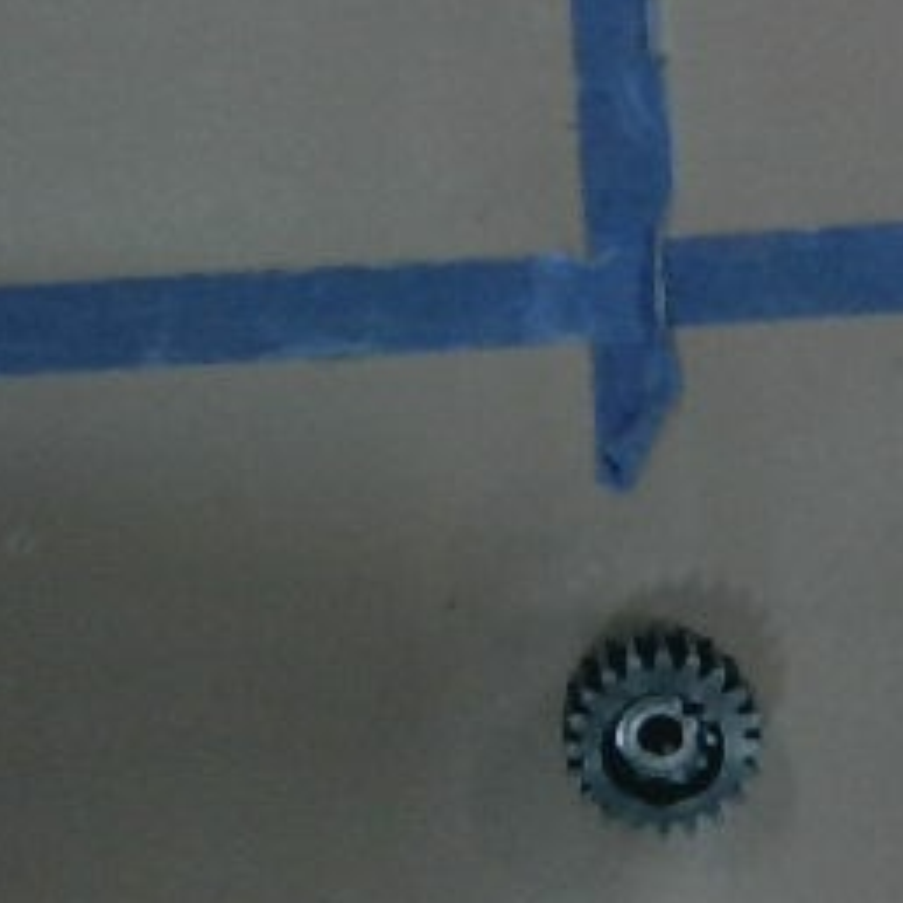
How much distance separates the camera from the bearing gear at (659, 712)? 17.8cm
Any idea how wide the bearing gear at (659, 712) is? 2.1cm
